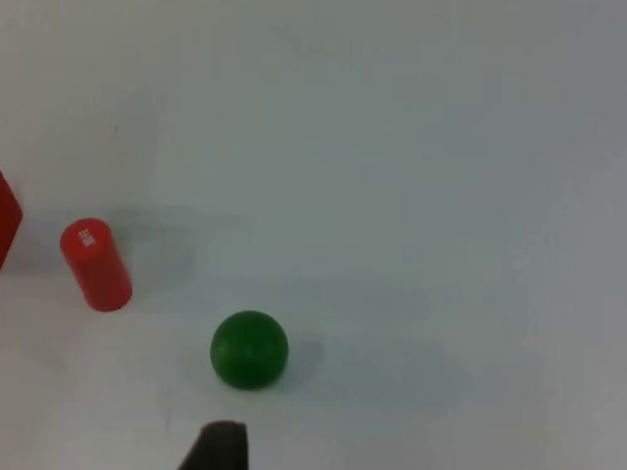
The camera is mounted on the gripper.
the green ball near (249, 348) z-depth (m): 0.407
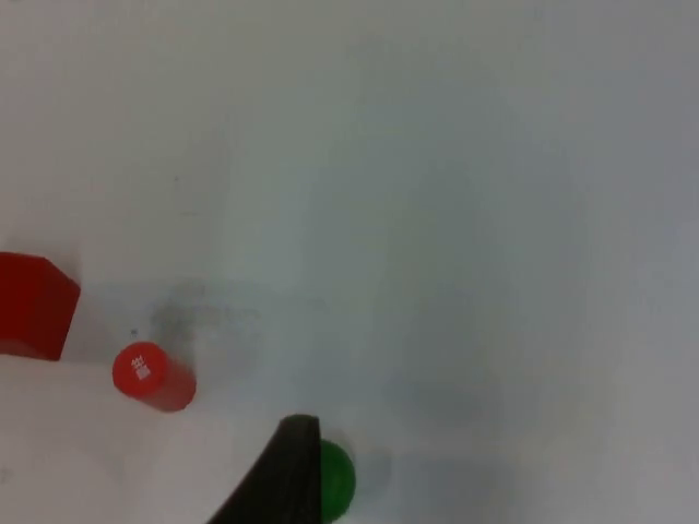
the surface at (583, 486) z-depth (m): 0.376
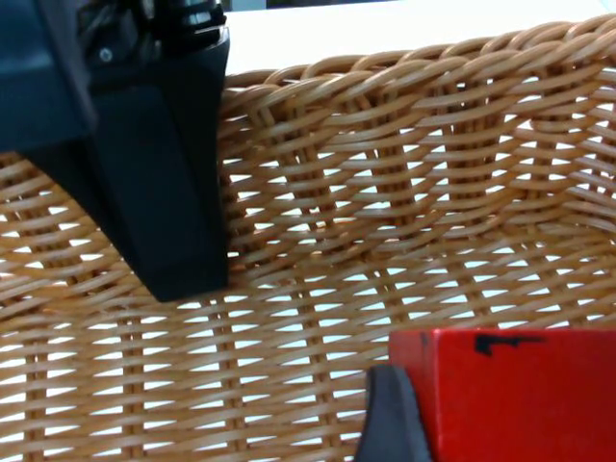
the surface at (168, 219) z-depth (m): 0.149
